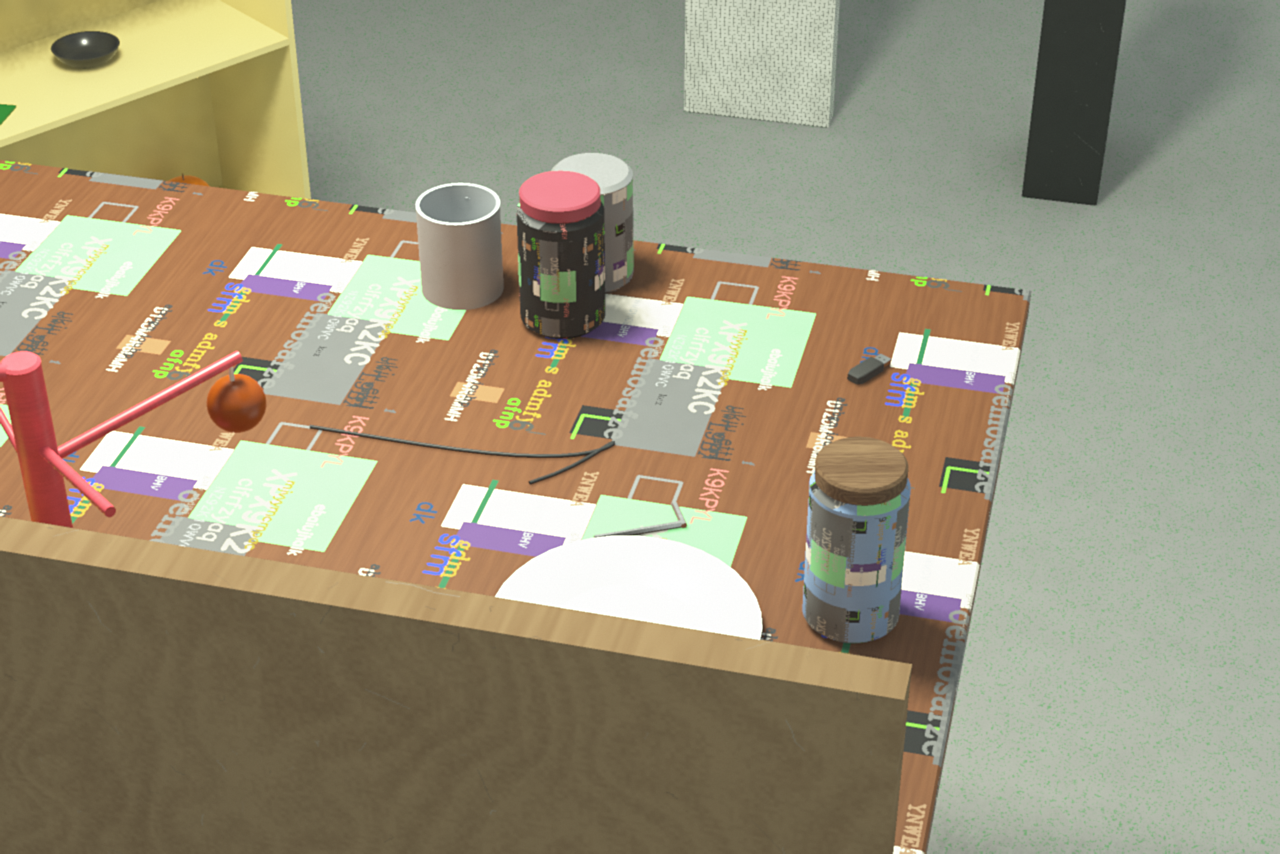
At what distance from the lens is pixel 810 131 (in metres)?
4.063

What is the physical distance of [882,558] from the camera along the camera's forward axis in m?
1.515

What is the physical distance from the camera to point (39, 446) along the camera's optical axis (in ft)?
4.772

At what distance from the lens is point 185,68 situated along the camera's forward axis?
9.300 feet

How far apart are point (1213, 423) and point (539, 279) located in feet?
5.667

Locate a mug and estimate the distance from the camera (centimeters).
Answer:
[460,246], 189.4 centimeters

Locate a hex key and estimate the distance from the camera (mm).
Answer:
(651,528), 1667 mm

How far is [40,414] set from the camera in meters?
1.443

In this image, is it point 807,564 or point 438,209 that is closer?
point 807,564

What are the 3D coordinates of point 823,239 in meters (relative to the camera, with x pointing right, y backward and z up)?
(0.318, -3.736, 0.325)

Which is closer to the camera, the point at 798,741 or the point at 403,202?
the point at 798,741

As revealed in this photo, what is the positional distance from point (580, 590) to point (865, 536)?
0.232m

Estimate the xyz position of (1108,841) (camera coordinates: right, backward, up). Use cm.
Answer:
(56.1, -258.0, -49.7)

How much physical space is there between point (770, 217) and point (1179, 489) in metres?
0.973

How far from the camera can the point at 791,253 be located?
3698 mm

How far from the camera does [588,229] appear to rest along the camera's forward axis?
6.013 ft

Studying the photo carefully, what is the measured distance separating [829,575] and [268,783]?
69.7 centimetres

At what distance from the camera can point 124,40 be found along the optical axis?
114.33 inches

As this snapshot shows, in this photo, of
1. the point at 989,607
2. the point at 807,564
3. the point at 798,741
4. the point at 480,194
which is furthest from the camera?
the point at 989,607
